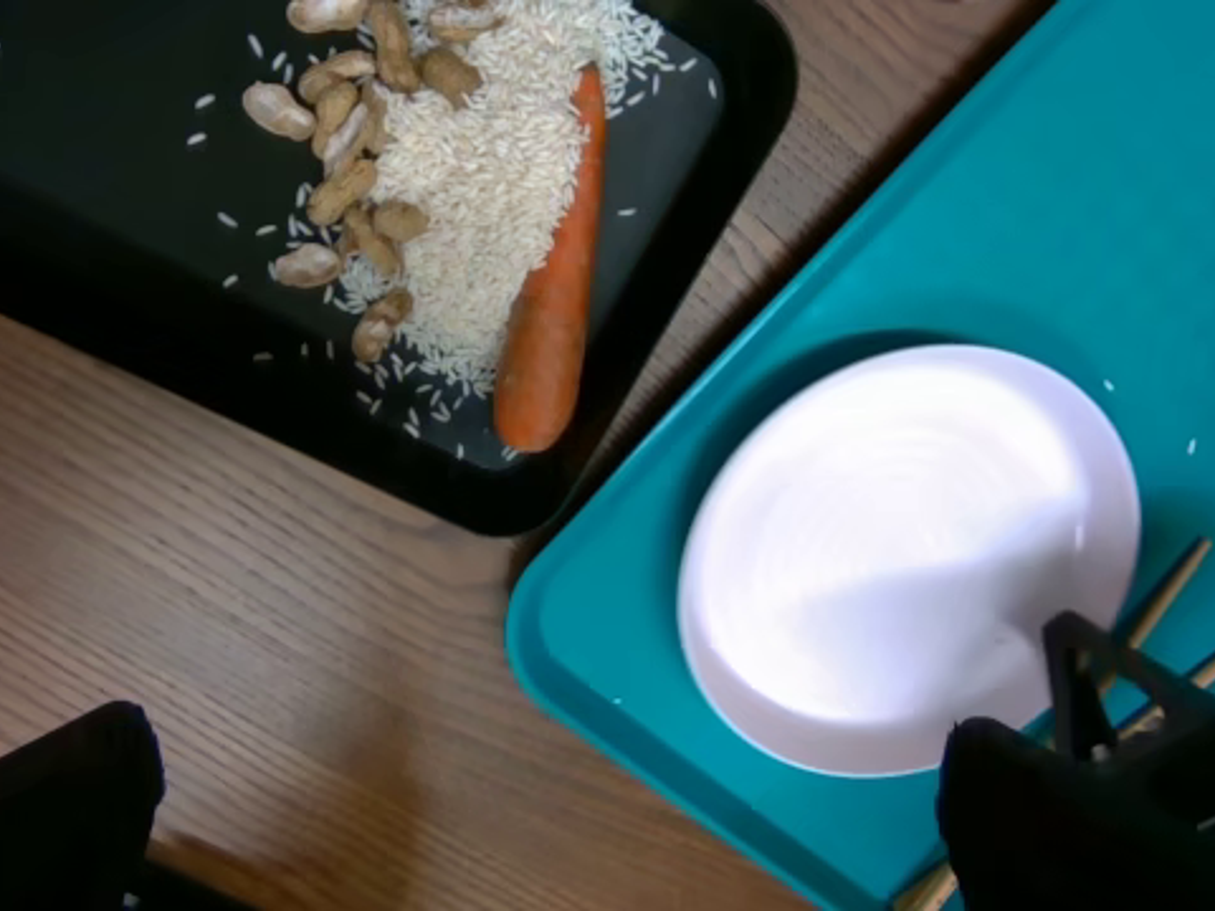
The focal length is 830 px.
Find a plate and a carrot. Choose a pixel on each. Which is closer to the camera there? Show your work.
Plate: pixel (917, 520), depth ≈ 33.2 cm
Carrot: pixel (540, 365), depth ≈ 27.8 cm
Depths: 27.8 < 33.2
Closer: carrot
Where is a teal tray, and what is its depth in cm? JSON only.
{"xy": [1109, 229], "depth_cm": 30.6}
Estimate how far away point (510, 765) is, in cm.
36.0
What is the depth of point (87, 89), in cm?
26.1
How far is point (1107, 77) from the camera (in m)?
0.289
